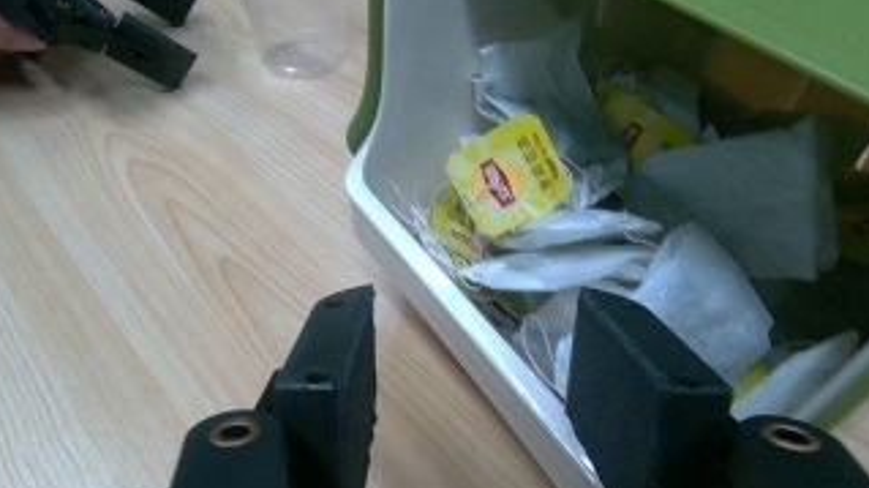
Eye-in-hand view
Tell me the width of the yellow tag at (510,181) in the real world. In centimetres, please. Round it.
roughly 3 centimetres
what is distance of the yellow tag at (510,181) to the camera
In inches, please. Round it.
Somewhere near 7 inches.
